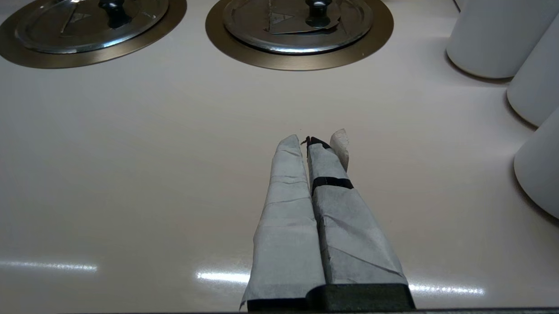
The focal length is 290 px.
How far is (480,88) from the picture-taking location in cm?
36.0

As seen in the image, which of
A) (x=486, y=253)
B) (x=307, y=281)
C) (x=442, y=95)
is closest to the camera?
(x=307, y=281)

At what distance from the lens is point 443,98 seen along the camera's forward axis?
0.350 metres

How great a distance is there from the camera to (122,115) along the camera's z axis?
1.139ft

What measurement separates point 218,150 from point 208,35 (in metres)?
0.237

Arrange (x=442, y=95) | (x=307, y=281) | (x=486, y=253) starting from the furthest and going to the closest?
(x=442, y=95) > (x=486, y=253) > (x=307, y=281)

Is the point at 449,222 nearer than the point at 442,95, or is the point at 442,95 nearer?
the point at 449,222

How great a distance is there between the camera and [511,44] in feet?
1.081

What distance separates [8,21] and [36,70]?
16.9 cm

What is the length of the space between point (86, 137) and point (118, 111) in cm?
4.7

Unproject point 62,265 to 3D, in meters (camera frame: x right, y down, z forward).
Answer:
(-0.182, 0.091, 0.243)

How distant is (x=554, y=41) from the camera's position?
0.281m

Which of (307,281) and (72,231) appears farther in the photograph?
(72,231)

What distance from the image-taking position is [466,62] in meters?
0.369

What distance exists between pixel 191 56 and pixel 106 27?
16.6cm

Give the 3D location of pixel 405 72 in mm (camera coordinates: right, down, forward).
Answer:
(166, -112, 382)

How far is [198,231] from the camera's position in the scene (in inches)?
10.10

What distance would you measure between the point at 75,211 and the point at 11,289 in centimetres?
7.1

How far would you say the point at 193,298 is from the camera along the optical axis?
0.224 meters

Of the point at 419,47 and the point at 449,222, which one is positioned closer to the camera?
the point at 449,222

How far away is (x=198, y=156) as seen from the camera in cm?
30.5

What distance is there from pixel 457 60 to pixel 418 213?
239 millimetres

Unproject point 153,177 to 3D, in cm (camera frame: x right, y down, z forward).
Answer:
(-12.5, 2.0, 29.1)
